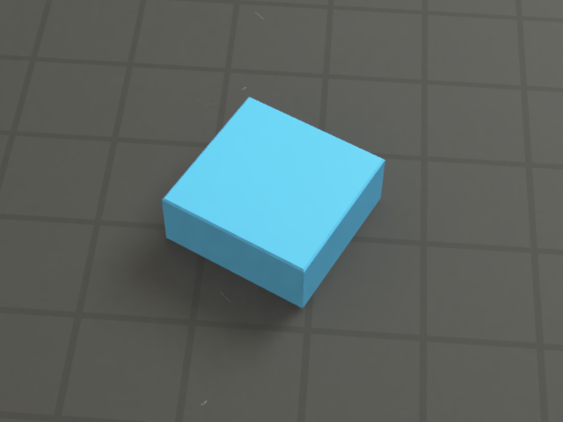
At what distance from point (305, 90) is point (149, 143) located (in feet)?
0.246

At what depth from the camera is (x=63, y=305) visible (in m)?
0.468

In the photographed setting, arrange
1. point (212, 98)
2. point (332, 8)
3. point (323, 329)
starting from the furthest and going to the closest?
point (332, 8), point (212, 98), point (323, 329)

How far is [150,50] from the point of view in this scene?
0.550 meters

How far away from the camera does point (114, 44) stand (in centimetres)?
55.2

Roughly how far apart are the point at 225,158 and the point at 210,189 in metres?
0.017

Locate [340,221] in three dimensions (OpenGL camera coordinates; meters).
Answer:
(0.023, -0.004, -0.461)

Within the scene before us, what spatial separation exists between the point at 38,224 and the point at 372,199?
0.452 feet

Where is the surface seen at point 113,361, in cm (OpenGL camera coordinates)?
(-6.4, -5.7, -45.3)

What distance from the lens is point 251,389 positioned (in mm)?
446

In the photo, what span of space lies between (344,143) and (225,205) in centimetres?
5.7

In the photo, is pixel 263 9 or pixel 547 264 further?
pixel 263 9

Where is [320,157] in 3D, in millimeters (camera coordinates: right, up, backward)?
(16, 21, -478)

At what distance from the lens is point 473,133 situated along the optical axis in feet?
1.711

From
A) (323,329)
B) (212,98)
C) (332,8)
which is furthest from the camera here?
(332,8)

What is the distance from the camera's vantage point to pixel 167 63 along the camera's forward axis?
0.545 meters

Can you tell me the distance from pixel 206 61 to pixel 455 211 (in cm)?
13.7

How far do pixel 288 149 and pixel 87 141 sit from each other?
95mm

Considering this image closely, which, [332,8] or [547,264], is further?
[332,8]

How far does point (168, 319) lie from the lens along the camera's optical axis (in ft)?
1.522

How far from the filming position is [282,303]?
46.9 cm

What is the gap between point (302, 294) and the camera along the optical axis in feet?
1.506

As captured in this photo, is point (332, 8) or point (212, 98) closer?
point (212, 98)
